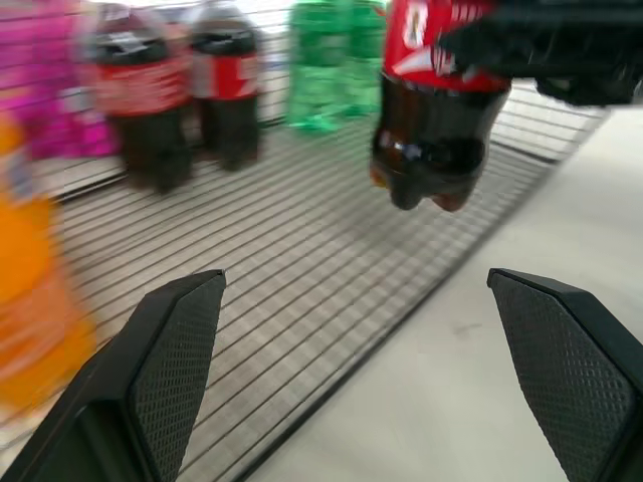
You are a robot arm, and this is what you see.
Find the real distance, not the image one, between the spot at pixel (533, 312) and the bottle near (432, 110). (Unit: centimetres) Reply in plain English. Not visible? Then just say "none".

approx 11.8 centimeters

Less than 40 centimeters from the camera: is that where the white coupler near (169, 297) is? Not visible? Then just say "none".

none

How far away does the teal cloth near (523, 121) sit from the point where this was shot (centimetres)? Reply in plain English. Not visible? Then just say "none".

none

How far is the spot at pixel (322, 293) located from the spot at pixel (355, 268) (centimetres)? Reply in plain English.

3.1 centimeters or so.

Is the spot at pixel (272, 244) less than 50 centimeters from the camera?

yes

